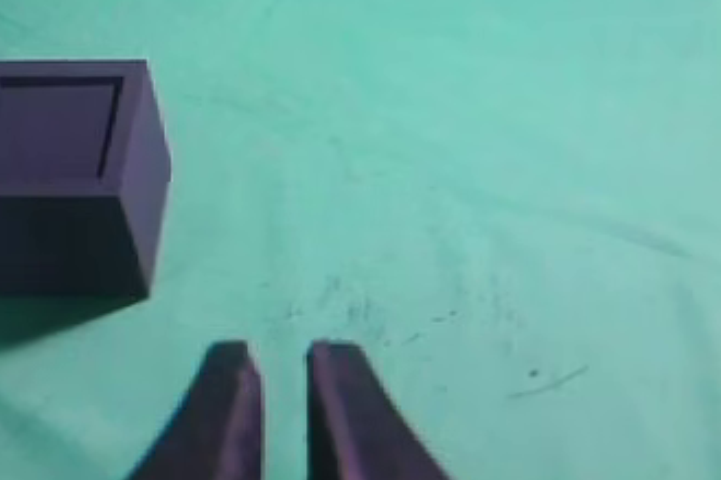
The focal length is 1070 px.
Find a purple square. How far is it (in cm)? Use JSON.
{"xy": [51, 191], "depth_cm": 44.5}
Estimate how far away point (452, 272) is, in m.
0.498
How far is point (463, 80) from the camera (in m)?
0.580
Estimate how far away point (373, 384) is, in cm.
10.5
